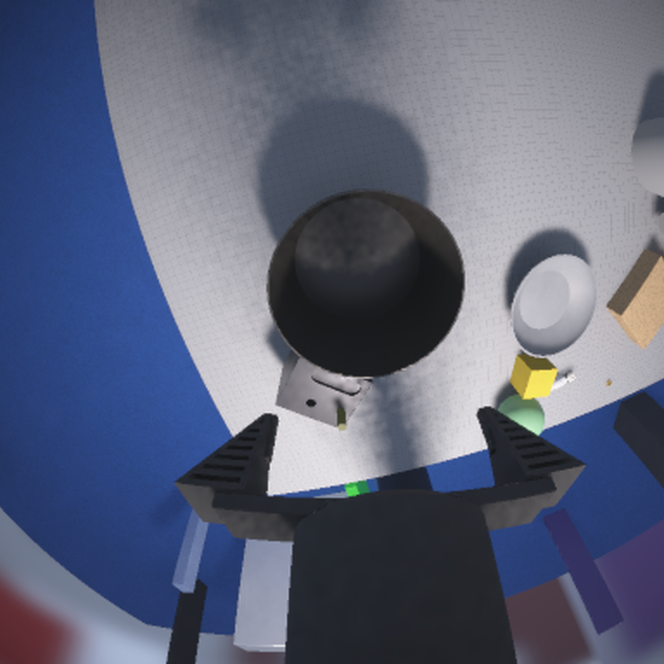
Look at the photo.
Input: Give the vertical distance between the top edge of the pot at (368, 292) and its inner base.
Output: 3.6 in
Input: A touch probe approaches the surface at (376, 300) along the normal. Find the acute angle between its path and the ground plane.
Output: 90°
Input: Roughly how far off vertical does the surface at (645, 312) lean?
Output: 90°
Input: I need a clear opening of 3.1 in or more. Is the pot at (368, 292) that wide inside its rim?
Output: yes
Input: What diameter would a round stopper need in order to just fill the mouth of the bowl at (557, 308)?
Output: 4.7 in
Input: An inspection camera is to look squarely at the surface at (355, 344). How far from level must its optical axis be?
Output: 7°
